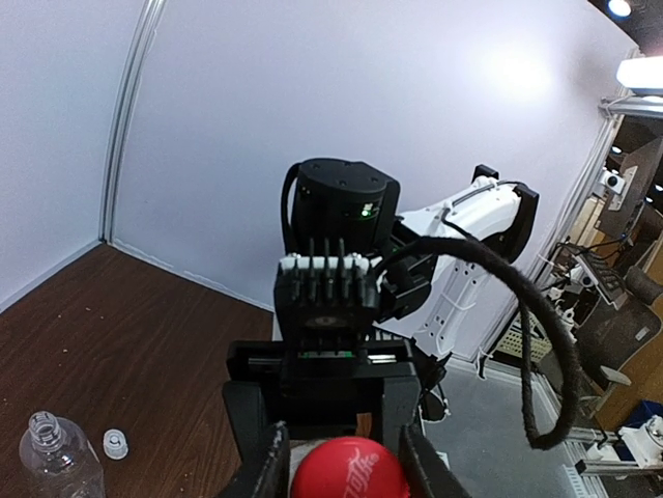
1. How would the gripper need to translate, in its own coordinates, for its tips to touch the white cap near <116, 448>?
Left by 0.279 metres, down by 0.260 metres, forward by 0.135 metres
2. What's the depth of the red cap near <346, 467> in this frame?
0.076 metres
